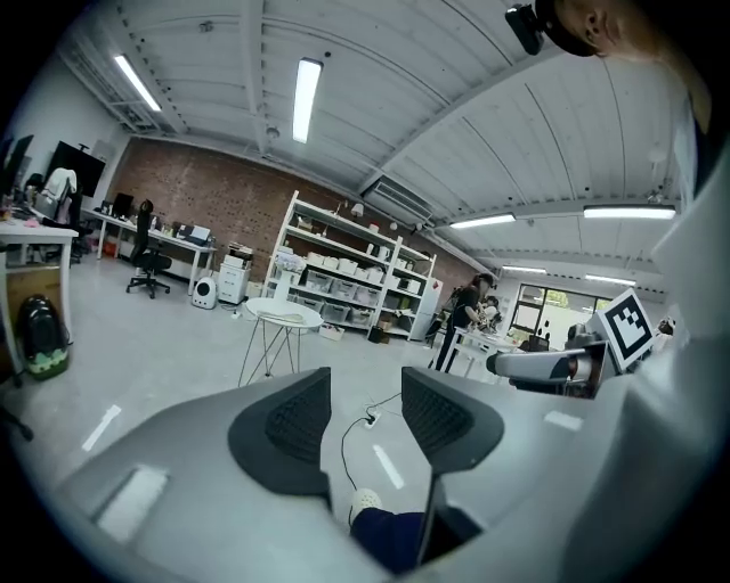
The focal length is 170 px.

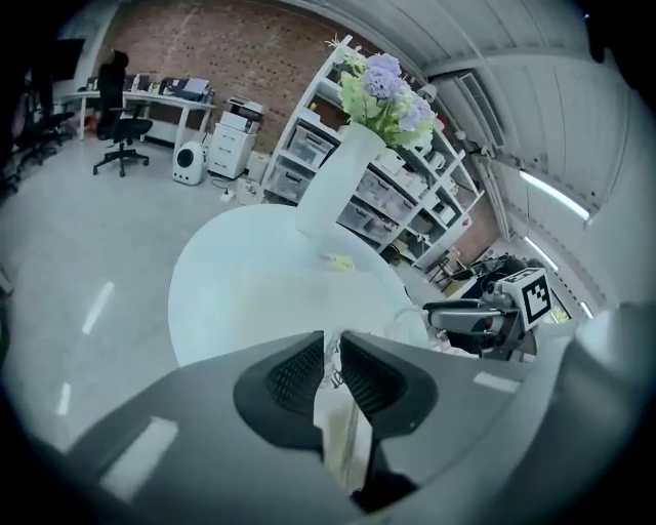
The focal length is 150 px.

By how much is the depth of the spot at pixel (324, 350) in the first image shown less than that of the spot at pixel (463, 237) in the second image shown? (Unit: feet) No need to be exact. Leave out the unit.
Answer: 5
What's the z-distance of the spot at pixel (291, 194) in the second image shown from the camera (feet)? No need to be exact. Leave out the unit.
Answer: 5
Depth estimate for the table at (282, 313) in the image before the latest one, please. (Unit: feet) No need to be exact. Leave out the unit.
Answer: 3
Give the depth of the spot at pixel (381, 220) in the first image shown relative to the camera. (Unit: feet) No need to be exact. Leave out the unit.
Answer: 12
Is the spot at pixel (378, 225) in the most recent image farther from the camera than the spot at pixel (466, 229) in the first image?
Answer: No.
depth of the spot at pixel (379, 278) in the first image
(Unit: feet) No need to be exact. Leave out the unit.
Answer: 10
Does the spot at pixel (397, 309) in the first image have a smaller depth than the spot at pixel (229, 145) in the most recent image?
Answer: No.
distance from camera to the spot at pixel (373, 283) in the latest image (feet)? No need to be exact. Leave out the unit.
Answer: 1
